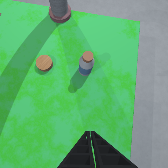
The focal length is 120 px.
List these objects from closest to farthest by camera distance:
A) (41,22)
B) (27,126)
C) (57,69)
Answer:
(27,126)
(57,69)
(41,22)

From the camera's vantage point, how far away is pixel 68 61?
43.5 cm

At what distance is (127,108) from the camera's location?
411 millimetres

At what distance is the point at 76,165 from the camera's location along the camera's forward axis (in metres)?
0.079

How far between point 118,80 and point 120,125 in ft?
0.504

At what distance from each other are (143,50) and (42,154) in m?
1.389

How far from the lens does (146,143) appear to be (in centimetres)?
112.0

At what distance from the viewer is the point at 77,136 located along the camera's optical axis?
0.377 m

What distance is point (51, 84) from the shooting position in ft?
1.345

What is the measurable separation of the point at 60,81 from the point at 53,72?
0.139ft

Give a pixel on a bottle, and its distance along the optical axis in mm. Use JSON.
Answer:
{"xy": [86, 63], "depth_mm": 338}

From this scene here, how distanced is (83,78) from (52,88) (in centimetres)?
11.5

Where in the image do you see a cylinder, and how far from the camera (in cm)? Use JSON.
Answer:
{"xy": [44, 63], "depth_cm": 40.6}

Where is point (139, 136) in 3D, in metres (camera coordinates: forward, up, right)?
(1.128, -0.488, 0.507)

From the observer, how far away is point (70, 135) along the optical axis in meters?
0.376

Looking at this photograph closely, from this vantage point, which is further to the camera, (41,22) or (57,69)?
(41,22)

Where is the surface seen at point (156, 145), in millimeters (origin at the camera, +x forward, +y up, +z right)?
(1123, -561, 663)

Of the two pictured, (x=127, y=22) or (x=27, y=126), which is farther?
(x=127, y=22)

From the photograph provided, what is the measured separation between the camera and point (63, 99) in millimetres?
402
